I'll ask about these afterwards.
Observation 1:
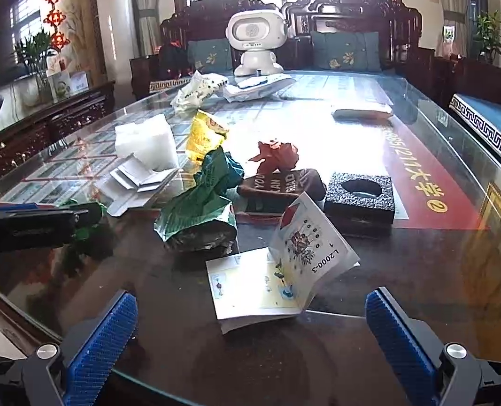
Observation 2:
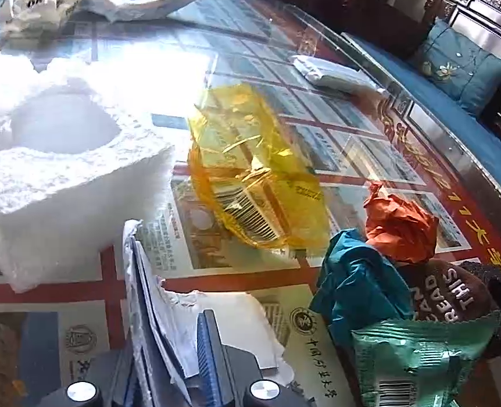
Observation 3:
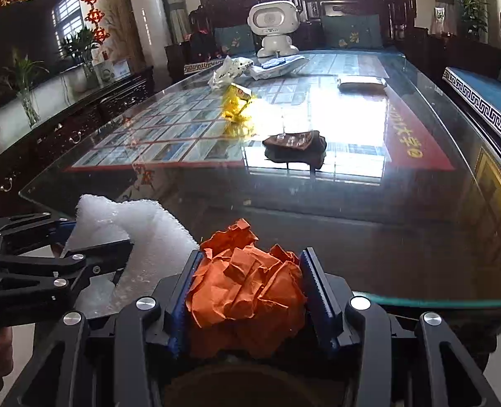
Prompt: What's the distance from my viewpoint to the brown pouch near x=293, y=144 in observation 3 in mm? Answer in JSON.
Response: {"result_mm": 349}

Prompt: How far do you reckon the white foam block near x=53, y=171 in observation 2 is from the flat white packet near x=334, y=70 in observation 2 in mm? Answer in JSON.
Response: {"result_mm": 428}

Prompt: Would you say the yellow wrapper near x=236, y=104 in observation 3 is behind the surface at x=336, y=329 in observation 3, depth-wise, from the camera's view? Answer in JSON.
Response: {"result": true}

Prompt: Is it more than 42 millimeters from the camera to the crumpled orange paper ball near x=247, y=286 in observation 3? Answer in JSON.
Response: {"result": true}

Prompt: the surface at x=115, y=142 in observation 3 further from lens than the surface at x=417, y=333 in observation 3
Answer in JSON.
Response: {"result": true}

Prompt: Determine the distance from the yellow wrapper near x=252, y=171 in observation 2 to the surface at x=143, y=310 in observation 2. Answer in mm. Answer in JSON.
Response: {"result_mm": 81}

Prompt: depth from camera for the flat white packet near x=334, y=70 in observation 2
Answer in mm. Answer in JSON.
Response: {"result_mm": 458}

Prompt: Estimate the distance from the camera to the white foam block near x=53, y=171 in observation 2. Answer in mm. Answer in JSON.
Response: {"result_mm": 113}

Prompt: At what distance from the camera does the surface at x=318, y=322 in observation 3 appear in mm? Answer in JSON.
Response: {"result_mm": 80}

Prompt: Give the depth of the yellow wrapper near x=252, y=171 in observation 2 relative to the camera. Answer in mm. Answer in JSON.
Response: {"result_mm": 159}

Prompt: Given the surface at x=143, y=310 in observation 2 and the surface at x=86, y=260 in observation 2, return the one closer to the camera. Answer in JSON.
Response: {"result": "surface at x=143, y=310 in observation 2"}

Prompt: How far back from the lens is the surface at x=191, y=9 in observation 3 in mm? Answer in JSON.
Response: {"result_mm": 2113}

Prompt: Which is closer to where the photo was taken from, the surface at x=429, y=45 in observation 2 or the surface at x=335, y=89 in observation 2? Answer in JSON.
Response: {"result": "surface at x=335, y=89 in observation 2"}

